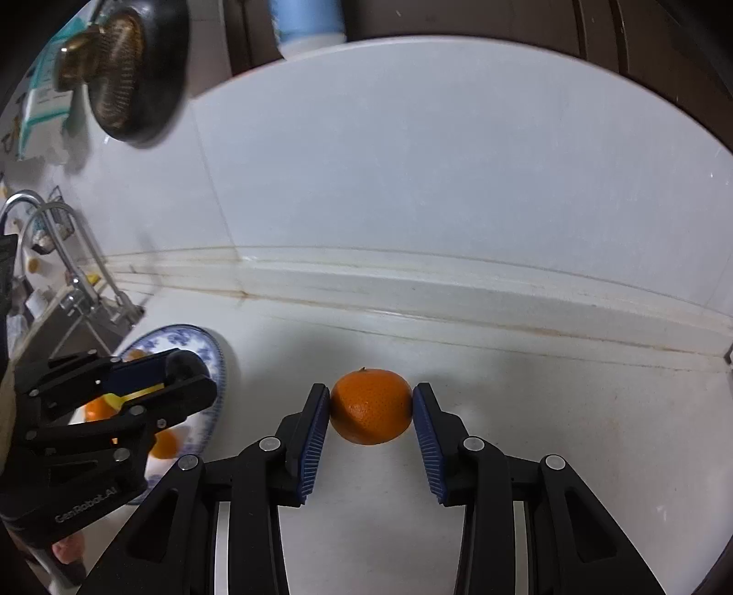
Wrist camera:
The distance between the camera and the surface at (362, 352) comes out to 25.3 cm.
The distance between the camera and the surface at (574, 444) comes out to 15.9 cm.
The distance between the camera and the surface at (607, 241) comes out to 17.3 cm.
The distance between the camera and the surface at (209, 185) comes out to 24.9 cm.
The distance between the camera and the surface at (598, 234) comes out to 17.3 cm.
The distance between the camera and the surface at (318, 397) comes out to 11.2 cm.
